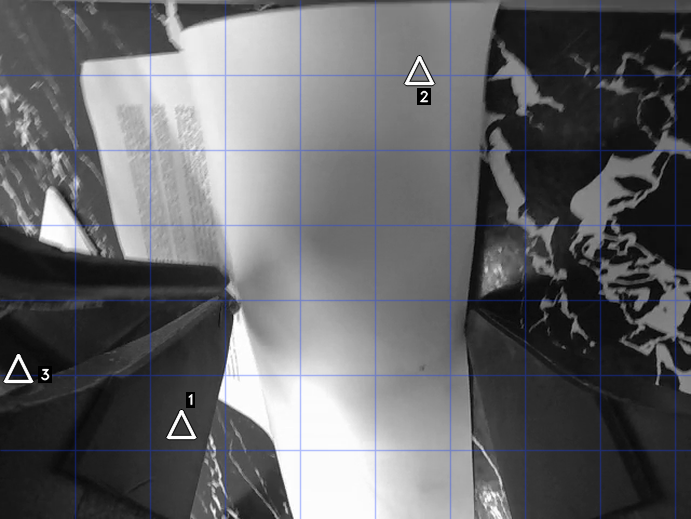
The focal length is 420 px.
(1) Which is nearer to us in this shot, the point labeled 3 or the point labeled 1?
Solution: the point labeled 1
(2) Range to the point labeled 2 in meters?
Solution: Its depth is about 0.127 m.
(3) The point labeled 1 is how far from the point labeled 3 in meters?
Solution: Best guess: 0.086 m.
